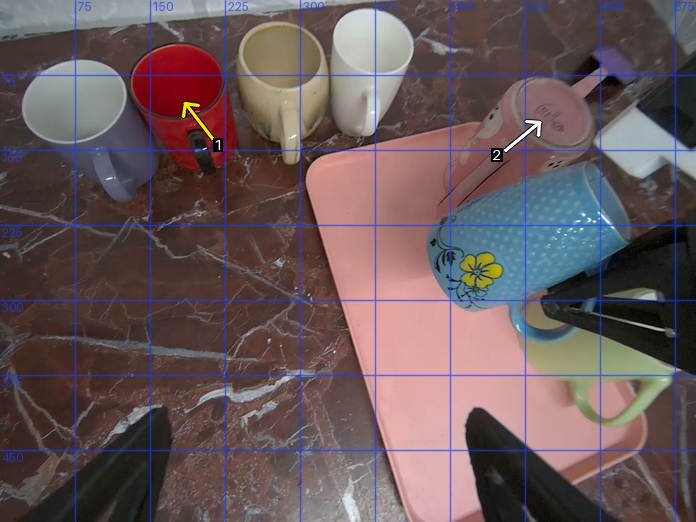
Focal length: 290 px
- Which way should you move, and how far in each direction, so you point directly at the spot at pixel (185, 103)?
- 15.3 cm left; 8.7 cm up
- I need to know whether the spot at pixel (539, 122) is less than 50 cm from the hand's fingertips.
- yes
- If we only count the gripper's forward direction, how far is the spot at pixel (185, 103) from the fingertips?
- ~32.0 cm
